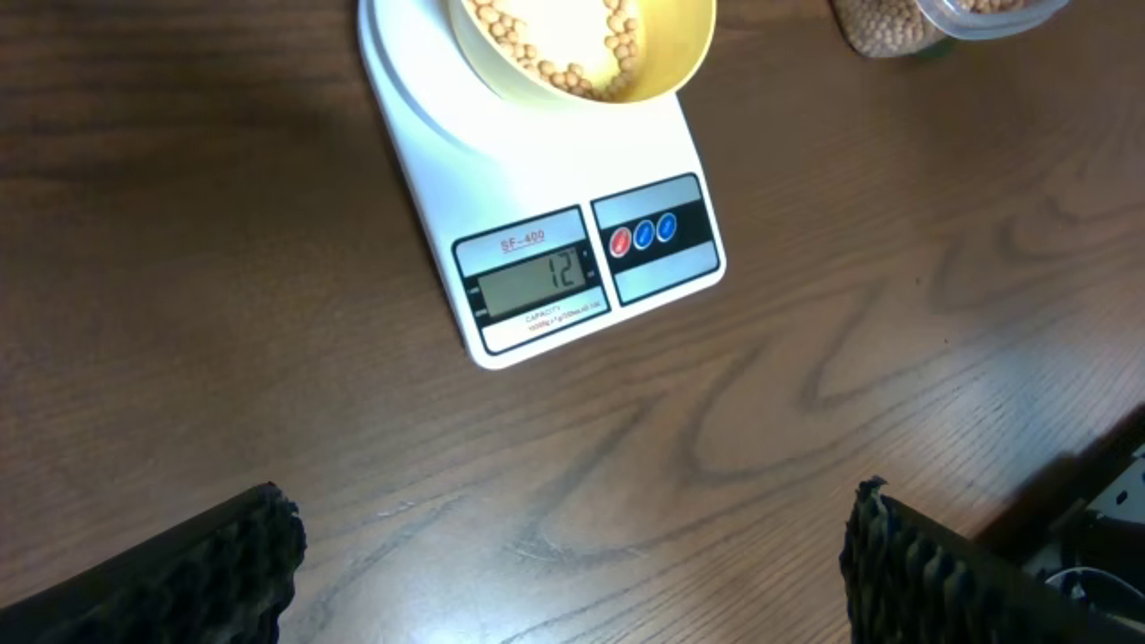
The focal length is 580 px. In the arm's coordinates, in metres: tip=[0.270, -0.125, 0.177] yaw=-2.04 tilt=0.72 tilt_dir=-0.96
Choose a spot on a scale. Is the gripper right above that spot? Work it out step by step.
Scale: pixel (562, 203)
Spot straight below the gripper: (418, 455)
Error right in the image ≈ 0.059 m
Error up in the image ≈ 0.120 m
Image right, in the arm's axes = (cos(yaw), sin(yaw)) = (cos(-2.04), sin(-2.04)) = (-0.452, -0.892)
Image up, in the arm's axes = (-sin(yaw), cos(yaw)) = (0.892, -0.452)
Move = error right × image right + error up × image up = 0.059 × (-0.452, -0.892) + 0.120 × (0.892, -0.452) = (0.080, -0.107) m
Target = tip + move = (0.270, -0.125) + (0.080, -0.107) = (0.350, -0.232) m
Length of the move = √(0.080² + (-0.107)²) = 0.134 m
Lined up (within 0.02 m)? 0.134 ≥ 0.02, so no
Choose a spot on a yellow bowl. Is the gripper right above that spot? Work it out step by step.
Yellow bowl: pixel (666, 50)
Spot straight below the gripper: (418, 455)
Error right in the image ≈ 0.095 m
Error up in the image ≈ 0.187 m
Image right, in the arm's axes = (cos(yaw), sin(yaw)) = (cos(-2.04), sin(-2.04)) = (-0.452, -0.892)
Image up, in the arm's axes = (-sin(yaw), cos(yaw)) = (0.892, -0.452)
Move = error right × image right + error up × image up = 0.095 × (-0.452, -0.892) + 0.187 × (0.892, -0.452) = (0.124, -0.169) m
Target = tip + move = (0.270, -0.125) + (0.124, -0.169) = (0.394, -0.294) m
Length of the move = √(0.124² + (-0.169)²) = 0.210 m
Lined up (within 0.02 m)? 0.210 ≥ 0.02, so no
